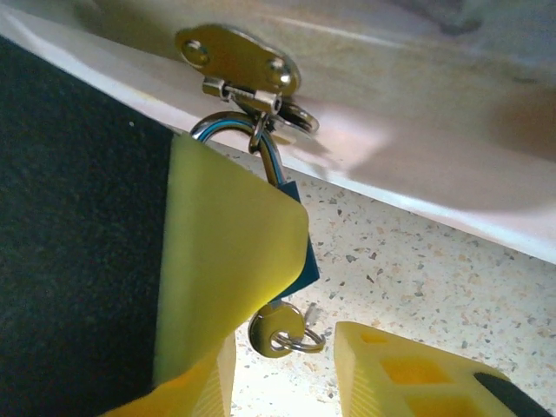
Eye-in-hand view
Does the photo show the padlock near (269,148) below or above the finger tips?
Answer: Above.
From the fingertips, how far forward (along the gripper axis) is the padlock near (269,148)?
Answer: 8 mm.
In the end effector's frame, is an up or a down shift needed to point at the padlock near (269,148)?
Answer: Up.
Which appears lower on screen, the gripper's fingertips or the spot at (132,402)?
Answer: The spot at (132,402).
